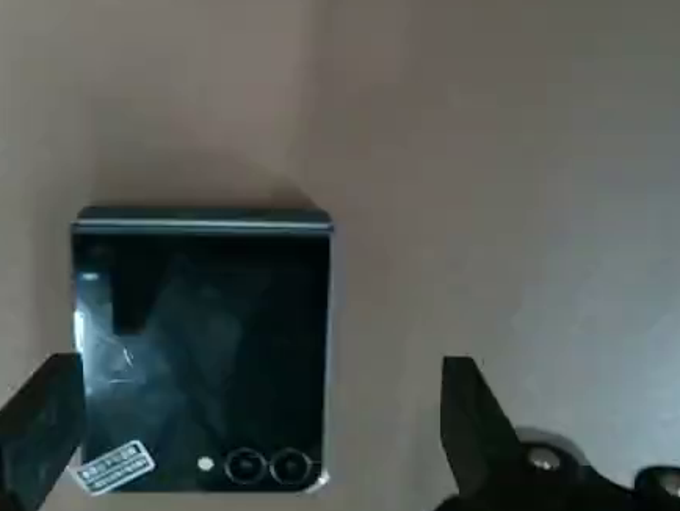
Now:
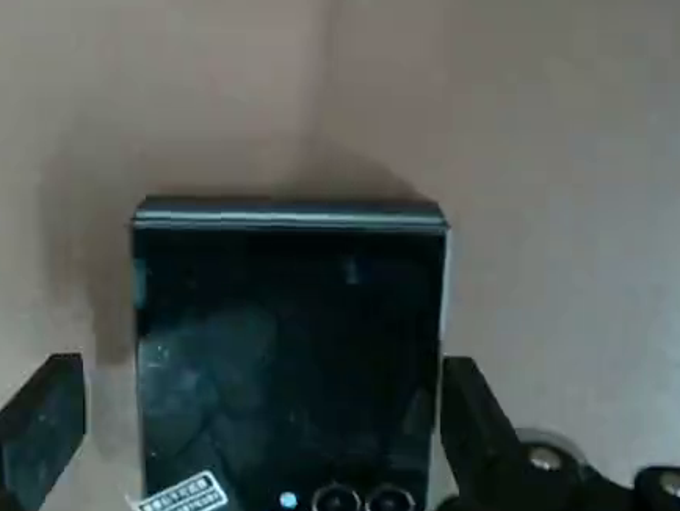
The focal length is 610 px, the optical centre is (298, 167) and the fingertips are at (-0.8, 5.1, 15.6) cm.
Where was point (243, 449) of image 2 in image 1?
[167, 421]
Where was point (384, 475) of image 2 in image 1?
[286, 441]
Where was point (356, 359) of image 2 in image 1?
[260, 344]
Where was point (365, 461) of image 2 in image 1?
[270, 430]
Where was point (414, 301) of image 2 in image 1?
[305, 294]
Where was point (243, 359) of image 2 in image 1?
[168, 346]
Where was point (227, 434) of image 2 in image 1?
[154, 409]
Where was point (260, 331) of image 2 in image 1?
[183, 322]
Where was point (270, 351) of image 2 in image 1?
[191, 339]
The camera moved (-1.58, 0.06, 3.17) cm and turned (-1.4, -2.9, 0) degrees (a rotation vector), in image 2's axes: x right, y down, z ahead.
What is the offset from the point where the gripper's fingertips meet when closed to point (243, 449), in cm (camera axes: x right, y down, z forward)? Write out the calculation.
Same point in image 1: (167, 421)
Lens distortion: small
Corrected for the turn = (167, 421) rotated by (1.4, 2.9, 0) degrees = (200, 401)
Disparity in y = 401 − 449 = -48 px
Pixels from centre = 401 − 167 = 234 px
Depth = (focal length × move down − pixels from centre × move ahead) ÷ disparity = (610 × 0.06 − 234 × 3.17) ÷ (-48) = (36.6 − 741.78) ÷ (-48) = -705.18 ÷ (-48) = 14.7 cm
Right of the camera = (x − centre x) × depth ÷ focal length = (243 − 298) × 14.7 ÷ 610 = -1.3 cm
Down from the camera = (y − centre y) × depth ÷ focal length = (449 − 167) × 14.7 ÷ 610 = 6.8 cm
Offset = (right, down, depth) − fingertips = (-1.3, 6.8, 14.7) − (-0.8, 5.1, 15.6) = (-0.5, 1.7, -0.9) cm
If I closed now, would that point be between the fingertips? maybe
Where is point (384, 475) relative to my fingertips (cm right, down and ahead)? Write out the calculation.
Same point in image 1: (286, 441)
Lens distortion: small
Corrected for the turn = (286, 441) rotated by (1.4, 2.9, 0) degrees = (317, 423)
Disparity in x = 317 − 384 = -67 px
Pixels from centre = 317 − 298 = 19 px
Depth = (focal length × move right − pixels from centre × move ahead) ÷ disparity = (610 × (-1.58) − 19 × 3.17) ÷ (-67) = (-963.8 − 60.23) ÷ (-67) = -1024.03 ÷ (-67) = 15.3 cm
Right of the camera = (x − centre x) × depth ÷ focal length = (384 − 298) × 15.3 ÷ 610 = 2.2 cm
Down from the camera = (y − centre y) × depth ÷ focal length = (475 − 167) × 15.3 ÷ 610 = 7.7 cm
Offset = (right, down, depth) − fingertips = (2.2, 7.7, 15.3) − (-0.8, 5.1, 15.6) = (3.0, 2.6, -0.3) cm
If I closed now, would that point be between the fingertips? no
